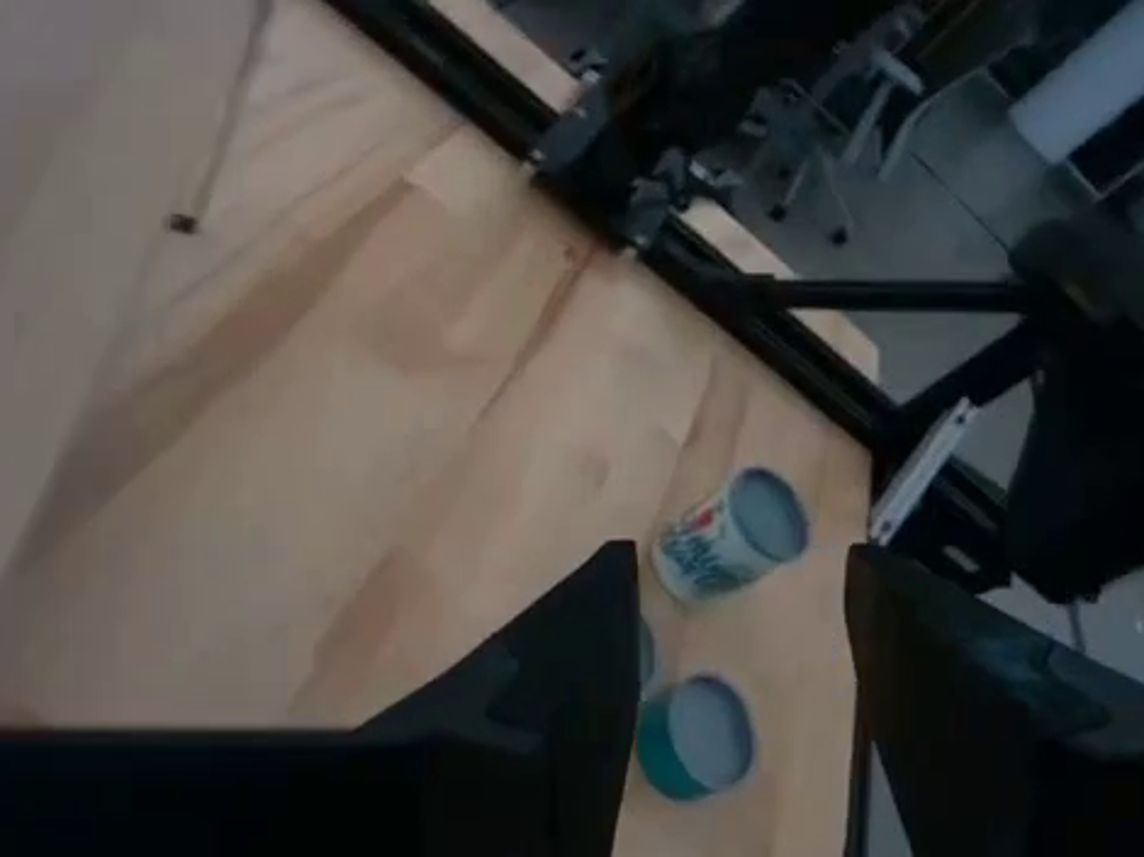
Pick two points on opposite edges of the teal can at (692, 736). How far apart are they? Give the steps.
Real span ≈ 6.0 cm
Edge pixels: (676, 686), (712, 794)
Apparent span = sqrt((712 - 676)^2 + (794 - 686)^2) = 114 px
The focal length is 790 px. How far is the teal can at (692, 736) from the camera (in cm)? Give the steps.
Depth = focal length * real span / apparent span = 790 * 6.0 / 114 = 41.6 cm
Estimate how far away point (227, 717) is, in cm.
32.6
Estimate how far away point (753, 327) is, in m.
0.739
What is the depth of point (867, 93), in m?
2.943
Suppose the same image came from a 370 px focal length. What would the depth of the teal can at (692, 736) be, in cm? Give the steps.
Depth = focal length * real span / apparent span = 370 * 6.0 / 114 = 19.5 cm
